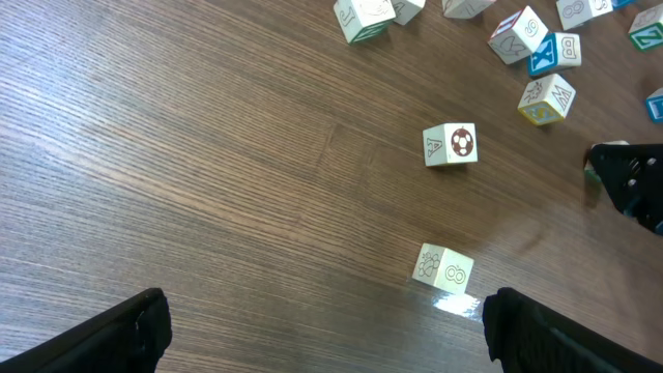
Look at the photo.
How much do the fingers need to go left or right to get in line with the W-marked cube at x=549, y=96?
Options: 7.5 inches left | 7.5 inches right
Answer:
7.5 inches right
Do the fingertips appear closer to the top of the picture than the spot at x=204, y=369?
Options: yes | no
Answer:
yes
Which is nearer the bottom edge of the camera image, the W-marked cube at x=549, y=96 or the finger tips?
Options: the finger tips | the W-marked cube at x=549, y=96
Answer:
the finger tips
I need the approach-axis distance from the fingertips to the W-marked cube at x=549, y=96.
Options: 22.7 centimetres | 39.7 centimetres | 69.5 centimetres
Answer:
22.7 centimetres
